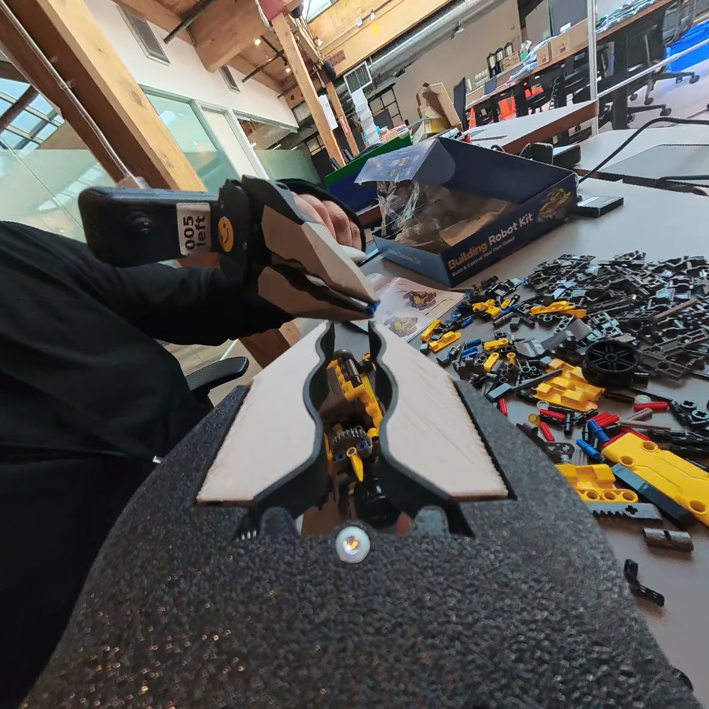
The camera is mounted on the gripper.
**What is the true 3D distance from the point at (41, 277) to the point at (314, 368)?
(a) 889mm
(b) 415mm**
b

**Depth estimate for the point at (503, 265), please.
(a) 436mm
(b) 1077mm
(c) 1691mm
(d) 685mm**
a

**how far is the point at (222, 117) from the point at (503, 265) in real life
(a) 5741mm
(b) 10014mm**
a

